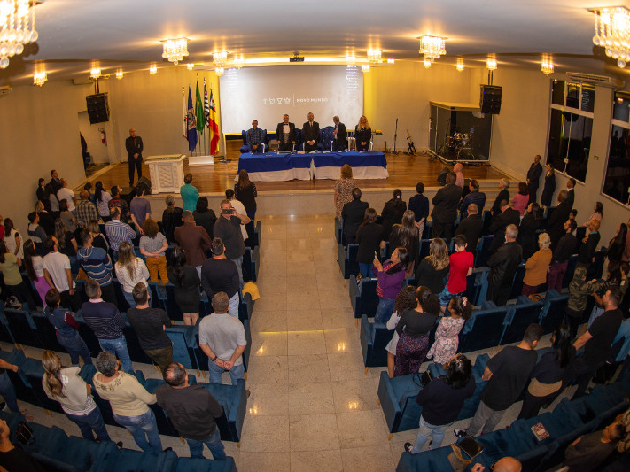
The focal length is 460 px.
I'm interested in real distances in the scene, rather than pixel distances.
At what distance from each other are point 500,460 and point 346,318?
354 cm

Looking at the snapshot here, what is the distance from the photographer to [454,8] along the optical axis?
3.18 metres

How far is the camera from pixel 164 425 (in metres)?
4.54

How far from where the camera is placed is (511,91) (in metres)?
12.8

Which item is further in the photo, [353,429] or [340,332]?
[340,332]

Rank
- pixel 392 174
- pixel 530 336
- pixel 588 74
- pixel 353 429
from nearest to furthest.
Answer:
pixel 530 336 < pixel 353 429 < pixel 588 74 < pixel 392 174

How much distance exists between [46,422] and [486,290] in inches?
226

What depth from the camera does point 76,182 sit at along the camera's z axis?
12319mm

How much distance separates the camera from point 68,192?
9.45 metres

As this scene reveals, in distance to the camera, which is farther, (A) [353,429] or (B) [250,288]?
(B) [250,288]

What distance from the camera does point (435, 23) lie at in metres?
4.07

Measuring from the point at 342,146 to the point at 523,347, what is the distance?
31.8 feet

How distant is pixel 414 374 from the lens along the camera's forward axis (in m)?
4.84

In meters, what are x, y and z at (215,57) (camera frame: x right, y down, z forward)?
(-1.73, -3.11, 7.98)

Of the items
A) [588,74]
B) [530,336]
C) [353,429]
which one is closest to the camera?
[530,336]

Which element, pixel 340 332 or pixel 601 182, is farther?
pixel 601 182

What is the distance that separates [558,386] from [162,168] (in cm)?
984

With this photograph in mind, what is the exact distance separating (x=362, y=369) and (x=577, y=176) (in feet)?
25.1

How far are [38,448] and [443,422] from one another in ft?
11.4

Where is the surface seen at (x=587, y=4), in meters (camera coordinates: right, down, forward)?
(1.53, -1.30, 2.64)

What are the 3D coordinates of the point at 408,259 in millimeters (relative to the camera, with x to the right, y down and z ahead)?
(1049, 261, 5256)

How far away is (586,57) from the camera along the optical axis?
18.0 feet

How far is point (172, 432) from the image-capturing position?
4.62 meters
